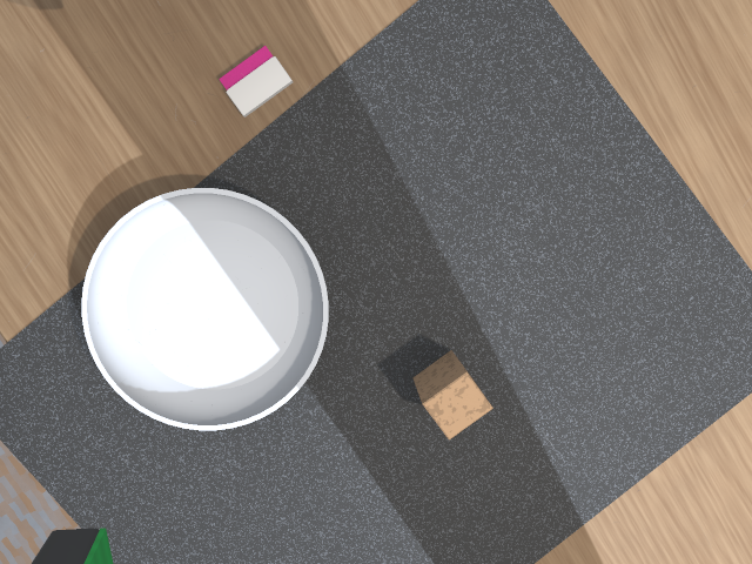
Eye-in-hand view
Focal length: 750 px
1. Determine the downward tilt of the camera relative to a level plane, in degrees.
84
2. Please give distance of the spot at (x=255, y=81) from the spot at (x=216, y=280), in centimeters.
12.2
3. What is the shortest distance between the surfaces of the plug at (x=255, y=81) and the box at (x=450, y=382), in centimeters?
19.1
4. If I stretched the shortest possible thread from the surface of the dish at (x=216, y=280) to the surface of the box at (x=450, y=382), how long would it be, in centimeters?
6.1
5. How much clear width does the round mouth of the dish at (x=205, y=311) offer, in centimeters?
13.7
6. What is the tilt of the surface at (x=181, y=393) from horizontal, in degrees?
33
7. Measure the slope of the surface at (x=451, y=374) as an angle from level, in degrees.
90
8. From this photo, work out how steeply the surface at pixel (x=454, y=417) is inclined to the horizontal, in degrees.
0
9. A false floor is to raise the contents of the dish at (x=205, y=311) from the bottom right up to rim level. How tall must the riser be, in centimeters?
2.3
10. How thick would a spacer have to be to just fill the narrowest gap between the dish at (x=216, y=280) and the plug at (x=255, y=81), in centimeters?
4.8
